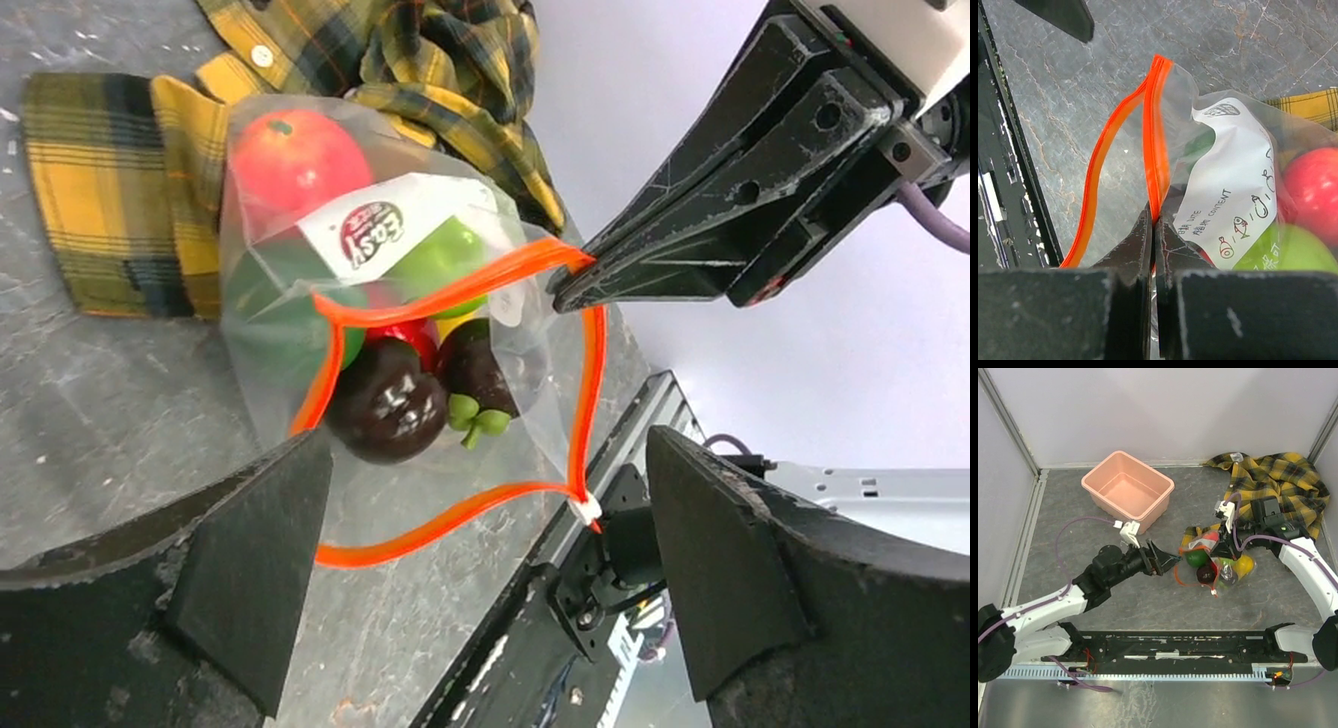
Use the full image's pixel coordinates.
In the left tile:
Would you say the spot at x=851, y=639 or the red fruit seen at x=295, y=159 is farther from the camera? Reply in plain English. The red fruit seen at x=295, y=159, it's more distant.
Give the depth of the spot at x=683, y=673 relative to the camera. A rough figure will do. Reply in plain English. That's 22in.
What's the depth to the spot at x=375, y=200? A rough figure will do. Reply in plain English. About 9in from the camera.
